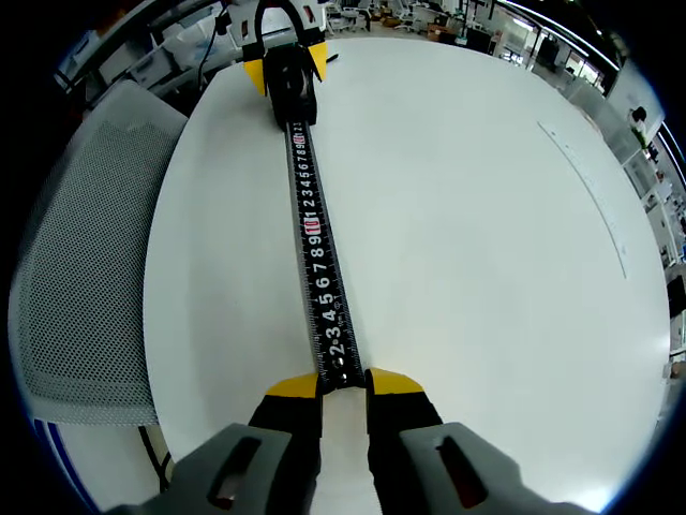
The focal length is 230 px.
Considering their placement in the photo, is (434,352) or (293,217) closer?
(434,352)

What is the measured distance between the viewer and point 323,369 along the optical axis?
0.111 m

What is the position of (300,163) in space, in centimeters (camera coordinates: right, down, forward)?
(-3.7, -8.4, 17.1)

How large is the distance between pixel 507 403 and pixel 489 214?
0.153 m

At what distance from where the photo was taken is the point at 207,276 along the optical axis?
0.152 m

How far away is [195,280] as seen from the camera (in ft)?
0.496

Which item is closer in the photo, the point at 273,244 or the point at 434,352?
the point at 434,352

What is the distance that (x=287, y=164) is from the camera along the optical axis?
184 millimetres

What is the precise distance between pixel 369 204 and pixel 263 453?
0.162 m

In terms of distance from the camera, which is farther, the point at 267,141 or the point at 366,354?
the point at 267,141

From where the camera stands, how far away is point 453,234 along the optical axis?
155mm

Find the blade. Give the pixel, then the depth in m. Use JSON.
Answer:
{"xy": [318, 268], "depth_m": 0.138}

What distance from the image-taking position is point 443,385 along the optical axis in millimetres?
121

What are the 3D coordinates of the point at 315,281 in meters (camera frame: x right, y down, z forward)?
(-0.018, 0.009, 0.134)

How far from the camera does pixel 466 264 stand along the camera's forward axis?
0.147 metres

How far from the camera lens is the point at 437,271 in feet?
0.479

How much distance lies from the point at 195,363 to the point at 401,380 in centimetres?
14.3
